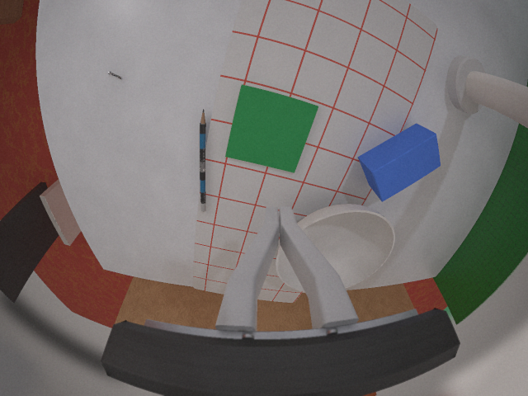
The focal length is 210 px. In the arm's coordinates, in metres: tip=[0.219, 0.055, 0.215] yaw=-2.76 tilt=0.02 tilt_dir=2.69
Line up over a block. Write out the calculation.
Block: at (401, 161)
Spot straight below the gripper: (271, 157)
Gap right in the picture ≈ 0.151 m
Gap up in the picture ≈ 0.018 m
Picture right, in the arm's axes = (cos(yaw), sin(yaw)) = (cos(-2.76), sin(-2.76)) = (-0.928, -0.372)
Picture up, in the arm's axes = (-sin(yaw), cos(yaw)) = (0.372, -0.928)
Move = gap right · picture right + gap up · picture up = 0.151 · (-0.928, -0.372) + 0.018 · (0.372, -0.928) = (-0.133, -0.073) m
New position = tip + move = (0.219, 0.055) + (-0.133, -0.073) = (0.086, -0.018) m
Distance to move = √((-0.133)² + (-0.073)²) = 0.152 m
Already lined up (within 0.02 m)? 0.152 ≥ 0.02, so no
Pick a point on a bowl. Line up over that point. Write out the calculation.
Bowl: at (344, 242)
Spot straight below the gripper: (271, 157)
Gap right in the picture ≈ 0.128 m
Gap up in the picture ≈ -0.154 m
Picture right, in the arm's axes = (cos(yaw), sin(yaw)) = (cos(-2.76), sin(-2.76)) = (-0.928, -0.372)
Picture up, in the arm's axes = (-sin(yaw), cos(yaw)) = (0.372, -0.928)
Move = gap right · picture right + gap up · picture up = 0.128 · (-0.928, -0.372) + (-0.154) · (0.372, -0.928) = (-0.176, 0.095) m
New position = tip + move = (0.219, 0.055) + (-0.176, 0.095) = (0.043, 0.150) m
Distance to move = √((-0.176)² + 0.095²) = 0.200 m
Already lined up (within 0.02 m)? 0.200 ≥ 0.02, so no
